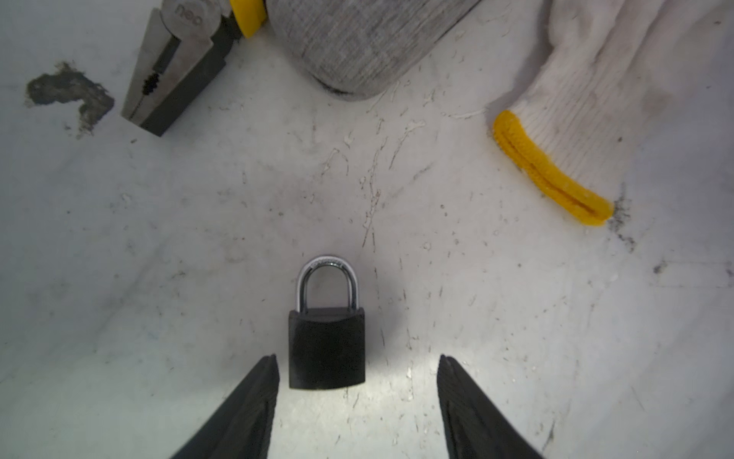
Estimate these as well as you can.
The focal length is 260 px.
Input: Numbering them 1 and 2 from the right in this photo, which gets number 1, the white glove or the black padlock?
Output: the white glove
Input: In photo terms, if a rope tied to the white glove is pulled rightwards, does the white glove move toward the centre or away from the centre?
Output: away from the centre
